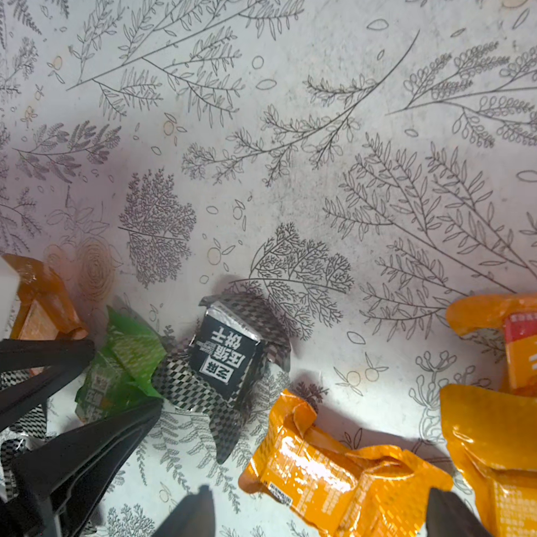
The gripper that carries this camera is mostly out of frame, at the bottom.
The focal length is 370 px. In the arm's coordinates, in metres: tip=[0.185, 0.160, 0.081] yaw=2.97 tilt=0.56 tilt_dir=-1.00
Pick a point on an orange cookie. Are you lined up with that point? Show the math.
Orange cookie: pixel (343, 516)
Spot straight below the gripper: (385, 418)
Gap right in the image ≈ -0.016 m
Gap up in the image ≈ -0.038 m
Image right, in the arm's axes = (cos(yaw), sin(yaw)) = (cos(2.97), sin(2.97)) = (-0.985, 0.171)
Image up, in the arm's axes = (-sin(yaw), cos(yaw)) = (-0.171, -0.985)
Move = gap right · image right + gap up · image up = -0.016 · (-0.985, 0.171) + (-0.038) · (-0.171, -0.985) = (0.022, 0.035) m
Goal = tip + move = (0.185, 0.160) + (0.022, 0.035) = (0.207, 0.195) m
Distance to move = √(0.022² + 0.035²) = 0.041 m
Lined up (within 0.02 m)? 0.041 ≥ 0.02, so no
